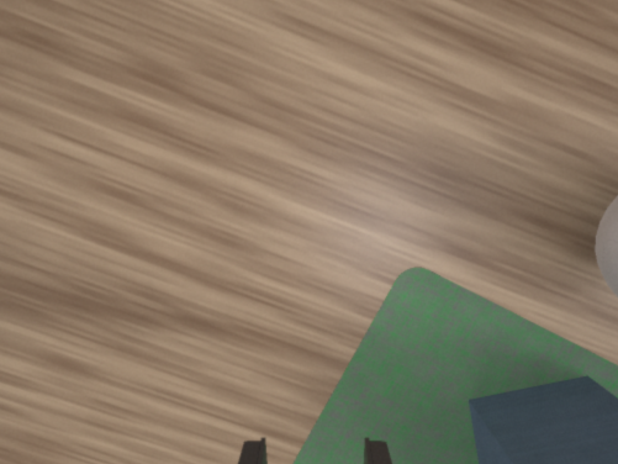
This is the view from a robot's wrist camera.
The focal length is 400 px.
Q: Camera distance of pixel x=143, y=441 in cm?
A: 17.1 cm
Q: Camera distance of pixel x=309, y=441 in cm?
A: 17.1 cm
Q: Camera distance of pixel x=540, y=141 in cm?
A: 15.2 cm
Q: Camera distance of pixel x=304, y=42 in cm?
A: 14.5 cm
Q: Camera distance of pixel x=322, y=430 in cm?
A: 17.1 cm
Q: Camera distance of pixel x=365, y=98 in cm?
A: 14.9 cm
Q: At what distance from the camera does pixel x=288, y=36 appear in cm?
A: 14.5 cm
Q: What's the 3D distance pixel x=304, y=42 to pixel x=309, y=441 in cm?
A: 16.1 cm
